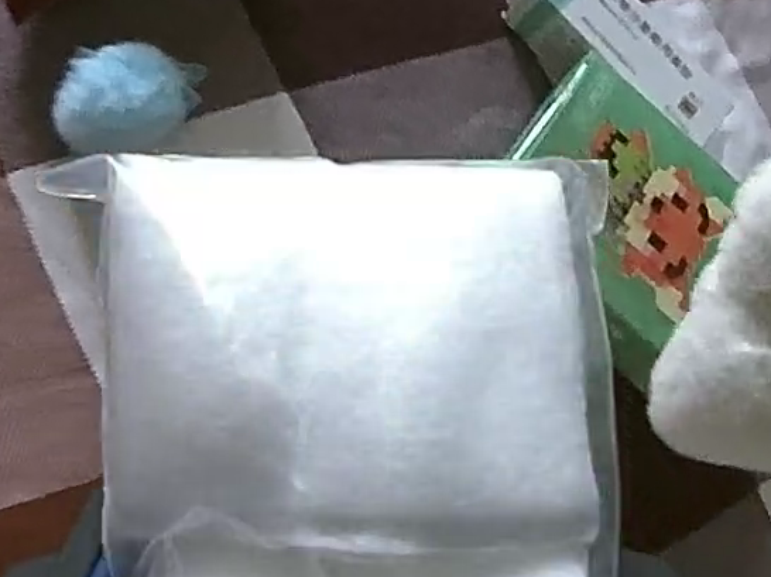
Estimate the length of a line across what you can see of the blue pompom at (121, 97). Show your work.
Actual span ≈ 5.0 cm
Endpoints: (52, 102), (200, 93)
Span in pixels = sqrt((200 - 52)^2 + (102 - 93)^2) = 148 px
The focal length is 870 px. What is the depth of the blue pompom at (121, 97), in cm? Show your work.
Depth = focal length * actual span / span in pixels = 870 * 5.0 / 148 = 29.4 cm
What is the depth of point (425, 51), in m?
0.333
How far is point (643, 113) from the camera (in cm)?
30.7
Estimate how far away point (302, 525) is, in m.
0.093
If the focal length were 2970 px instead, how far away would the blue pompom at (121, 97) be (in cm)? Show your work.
Depth = focal length * actual span / span in pixels = 2970 * 5.0 / 148 = 100.3 cm
